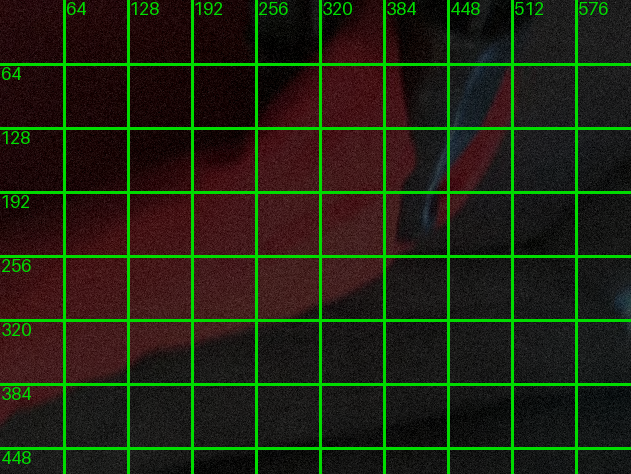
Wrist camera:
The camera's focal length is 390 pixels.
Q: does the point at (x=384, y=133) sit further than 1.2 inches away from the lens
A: Yes
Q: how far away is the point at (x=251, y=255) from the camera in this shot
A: Around 2.5 inches
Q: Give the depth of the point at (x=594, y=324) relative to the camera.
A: Around 33.0 inches
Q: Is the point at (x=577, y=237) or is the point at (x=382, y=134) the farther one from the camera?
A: The point at (x=577, y=237)
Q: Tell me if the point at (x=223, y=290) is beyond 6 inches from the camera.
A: No
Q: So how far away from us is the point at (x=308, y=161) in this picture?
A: Around 2.2 inches
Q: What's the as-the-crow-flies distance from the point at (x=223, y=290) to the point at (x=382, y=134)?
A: Around 1.4 inches
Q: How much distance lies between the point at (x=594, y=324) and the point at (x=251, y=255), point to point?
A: Around 39.5 inches
